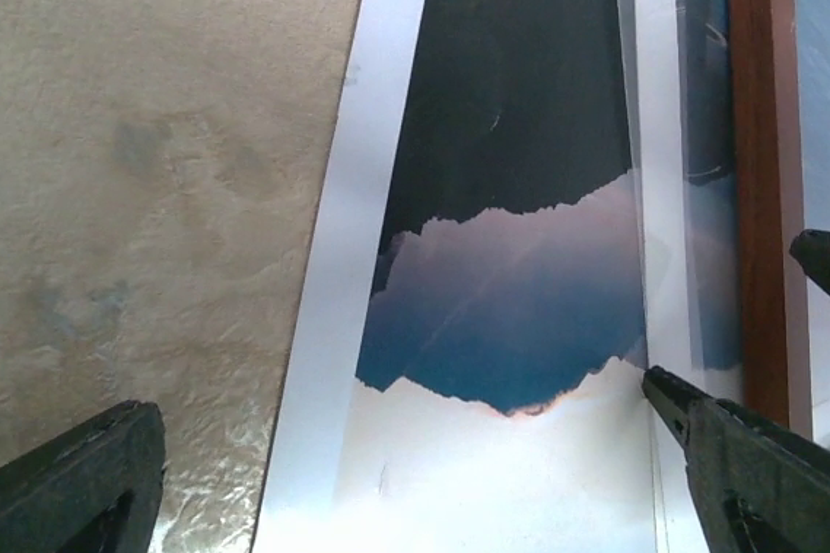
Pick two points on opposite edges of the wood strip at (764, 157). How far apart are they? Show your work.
Real size ≈ 2.4 cm
Endpoints: (737, 159), (800, 156)
Apparent size = √((800 - 737)² + (159 - 156)²) = 63 px
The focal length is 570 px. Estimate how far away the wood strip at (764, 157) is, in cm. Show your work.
Depth = focal length × real size / apparent size = 570 × 2.4 / 63 = 21.7 cm
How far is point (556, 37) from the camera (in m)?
0.16
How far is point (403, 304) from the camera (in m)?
0.13
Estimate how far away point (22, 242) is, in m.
0.09
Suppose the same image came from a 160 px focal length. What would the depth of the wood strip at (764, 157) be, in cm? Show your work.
Depth = focal length × real size / apparent size = 160 × 2.4 / 63 = 6.1 cm
